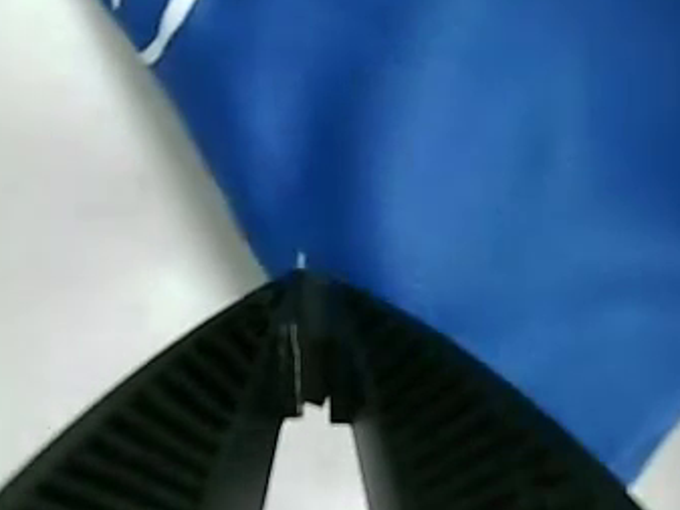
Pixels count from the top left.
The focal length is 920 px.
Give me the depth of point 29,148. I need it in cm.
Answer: About 15.1 cm
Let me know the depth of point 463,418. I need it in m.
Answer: About 0.102 m
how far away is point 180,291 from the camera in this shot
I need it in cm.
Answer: About 16.2 cm
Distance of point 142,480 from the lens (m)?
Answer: About 0.094 m
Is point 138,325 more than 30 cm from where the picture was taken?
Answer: No
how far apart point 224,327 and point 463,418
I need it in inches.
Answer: About 1.3 in
